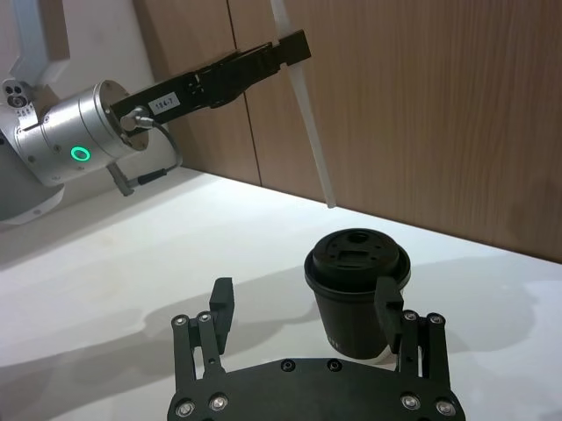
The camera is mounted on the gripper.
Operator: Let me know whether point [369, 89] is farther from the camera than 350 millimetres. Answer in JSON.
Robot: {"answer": true}
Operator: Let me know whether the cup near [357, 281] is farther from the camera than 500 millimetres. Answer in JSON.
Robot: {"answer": false}
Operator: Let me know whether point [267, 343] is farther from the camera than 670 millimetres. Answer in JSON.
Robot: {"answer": false}
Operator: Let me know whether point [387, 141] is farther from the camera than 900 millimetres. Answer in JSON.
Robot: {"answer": false}
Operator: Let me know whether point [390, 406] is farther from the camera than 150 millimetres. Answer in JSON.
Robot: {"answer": false}
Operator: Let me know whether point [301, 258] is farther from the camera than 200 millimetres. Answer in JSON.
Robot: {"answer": true}
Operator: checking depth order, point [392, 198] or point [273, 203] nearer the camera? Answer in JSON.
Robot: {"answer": "point [392, 198]"}
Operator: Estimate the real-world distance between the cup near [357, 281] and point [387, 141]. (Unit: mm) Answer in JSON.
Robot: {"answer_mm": 283}
